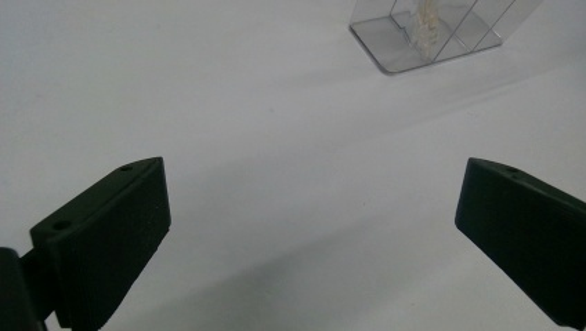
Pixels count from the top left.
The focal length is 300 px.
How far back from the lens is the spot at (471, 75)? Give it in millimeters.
Around 231 millimeters.
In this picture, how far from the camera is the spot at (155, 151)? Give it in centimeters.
Roughly 16.5 centimeters.
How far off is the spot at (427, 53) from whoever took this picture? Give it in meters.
It's about 0.222 meters away.
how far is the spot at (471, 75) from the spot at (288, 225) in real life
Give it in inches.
About 7.5 inches.
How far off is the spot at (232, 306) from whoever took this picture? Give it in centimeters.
Maybe 13.4 centimeters.
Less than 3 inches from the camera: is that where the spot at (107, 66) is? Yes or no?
no
